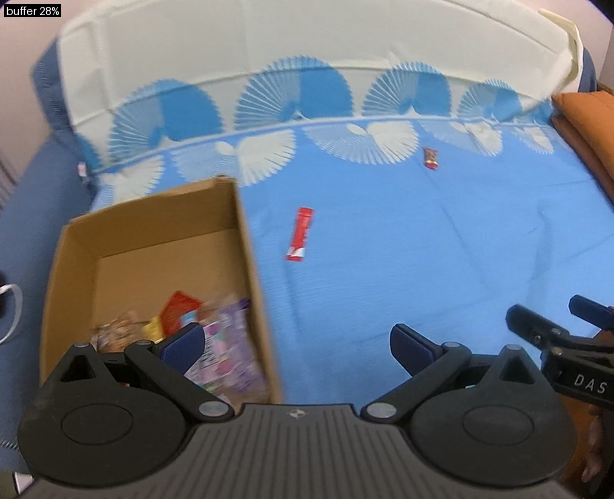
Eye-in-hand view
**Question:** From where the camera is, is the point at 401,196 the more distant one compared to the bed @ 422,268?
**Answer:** yep

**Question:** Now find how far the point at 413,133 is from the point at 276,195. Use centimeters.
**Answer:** It comes to 37.3 cm.

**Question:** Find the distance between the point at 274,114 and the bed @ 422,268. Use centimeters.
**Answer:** Roughly 43.8 cm in a straight line.

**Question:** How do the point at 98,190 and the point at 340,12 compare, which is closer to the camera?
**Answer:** The point at 340,12 is closer.

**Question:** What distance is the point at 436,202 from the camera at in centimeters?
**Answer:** 48.4 cm or so.

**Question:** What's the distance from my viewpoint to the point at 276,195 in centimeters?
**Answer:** About 50.4 cm from the camera.

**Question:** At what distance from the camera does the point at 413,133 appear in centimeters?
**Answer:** Approximately 59.7 cm.

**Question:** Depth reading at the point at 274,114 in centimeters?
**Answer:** 57.0 cm.

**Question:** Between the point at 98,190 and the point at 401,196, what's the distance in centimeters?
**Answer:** I get 65.2 cm.

